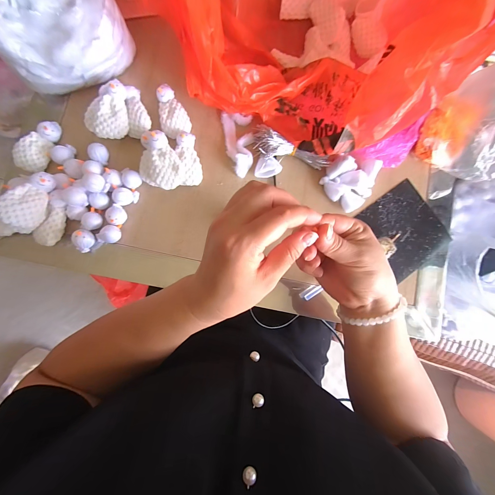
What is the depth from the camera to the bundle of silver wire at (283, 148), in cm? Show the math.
Edges: (254, 128), (328, 165)
Physical size across the line of sight ≈ 12.6 cm
Apparent size = √((328 − 254)² + (165 − 128)²) = 83 px
Focal length ≈ 230 px
Depth = focal length × physical size / apparent size = 230 × 12.6 / 83 = 34.9 cm
